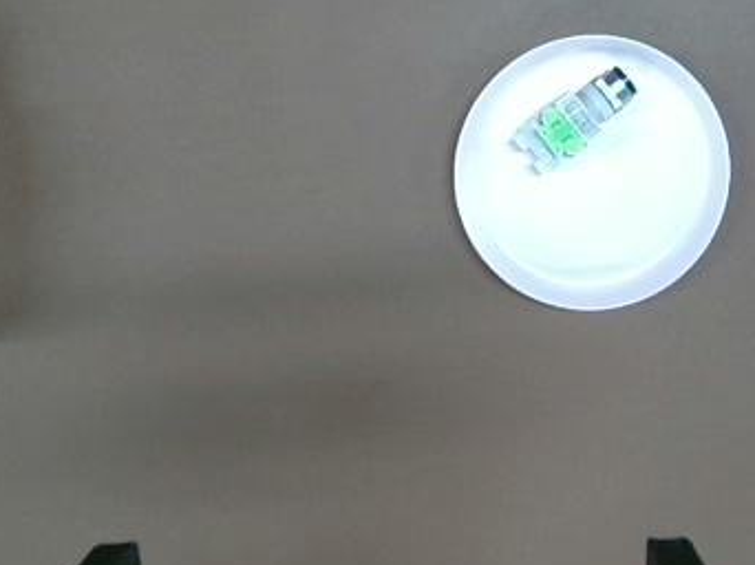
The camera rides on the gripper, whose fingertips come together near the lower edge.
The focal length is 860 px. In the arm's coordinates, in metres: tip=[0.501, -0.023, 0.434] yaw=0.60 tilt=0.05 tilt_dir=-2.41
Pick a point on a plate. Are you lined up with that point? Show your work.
Plate: pixel (601, 232)
Spot straight below the gripper: (461, 254)
Offset right in the picture ≈ 0.097 m
Offset up in the picture ≈ 0.015 m
Picture right, in the arm's axes = (cos(yaw), sin(yaw)) = (cos(0.60), sin(0.60)) = (0.825, 0.565)
Picture up, in the arm's axes = (-sin(yaw), cos(yaw)) = (-0.565, 0.825)
Move = offset right × picture right + offset up × picture up = 0.097 × (0.825, 0.565) + 0.015 × (-0.565, 0.825) = (0.072, 0.067) m
Target = tip + move = (0.501, -0.023) + (0.072, 0.067) = (0.573, 0.044) m
Length of the move = √(0.072² + 0.067²) = 0.098 m
Lined up (within 0.02 m)? 0.098 ≥ 0.02, so no
